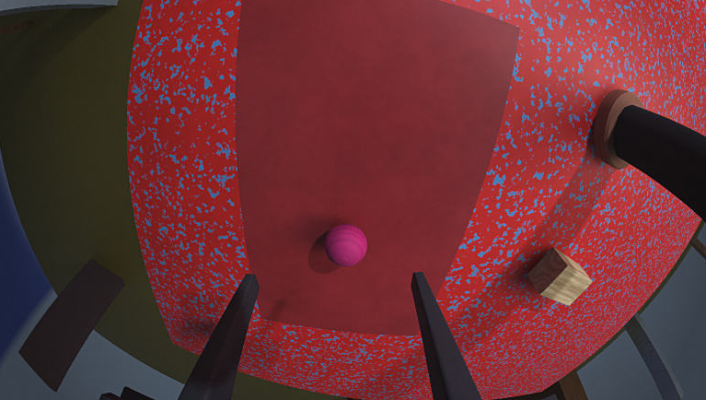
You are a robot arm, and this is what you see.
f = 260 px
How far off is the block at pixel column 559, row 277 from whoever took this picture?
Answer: 232 mm
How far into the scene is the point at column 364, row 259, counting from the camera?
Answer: 271 mm
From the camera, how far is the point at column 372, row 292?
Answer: 296 mm
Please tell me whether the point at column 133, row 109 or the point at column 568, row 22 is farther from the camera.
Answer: The point at column 133, row 109
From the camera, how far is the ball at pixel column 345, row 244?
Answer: 218 mm
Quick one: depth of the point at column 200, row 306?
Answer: 341 mm
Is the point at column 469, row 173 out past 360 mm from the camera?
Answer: No
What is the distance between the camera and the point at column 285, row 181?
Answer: 231 mm
